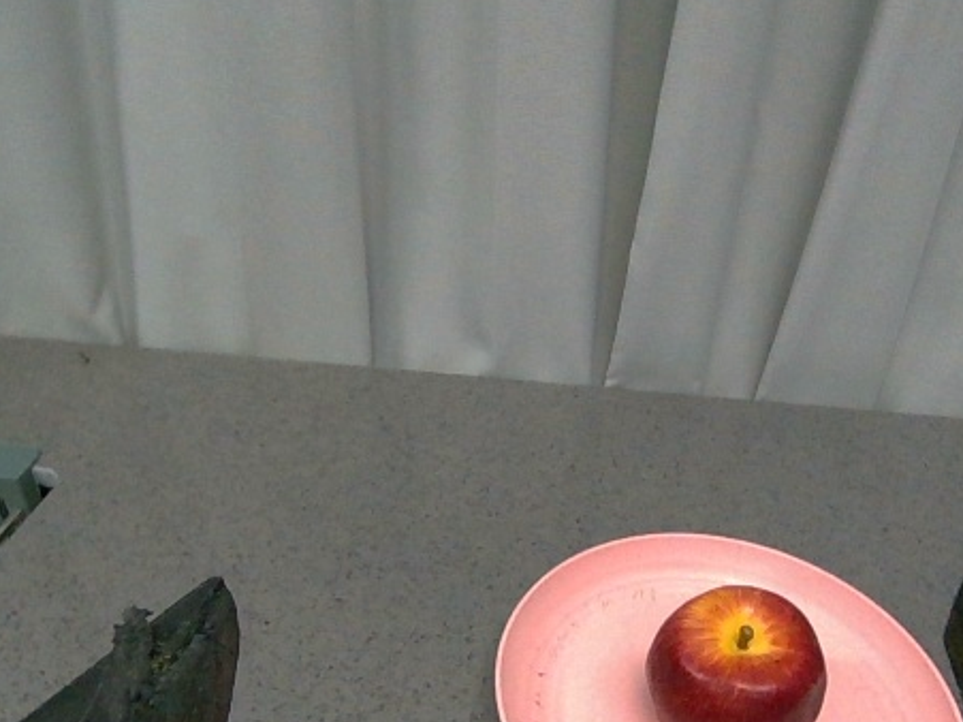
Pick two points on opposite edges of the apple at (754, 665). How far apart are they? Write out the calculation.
Physical size ≈ 7.9 cm
Edges: (658, 714), (814, 636)
Size in the image = sqrt((814 - 658)^2 + (714 - 636)^2) = 174 px
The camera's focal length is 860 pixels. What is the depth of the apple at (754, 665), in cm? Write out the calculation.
Depth = focal length * physical size / size in the image = 860 * 7.9 / 174 = 39.0 cm
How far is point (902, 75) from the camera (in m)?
0.565
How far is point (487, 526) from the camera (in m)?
0.566
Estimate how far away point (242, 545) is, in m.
0.539
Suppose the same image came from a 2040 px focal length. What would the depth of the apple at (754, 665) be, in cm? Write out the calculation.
Depth = focal length * physical size / size in the image = 2040 * 7.9 / 174 = 92.6 cm
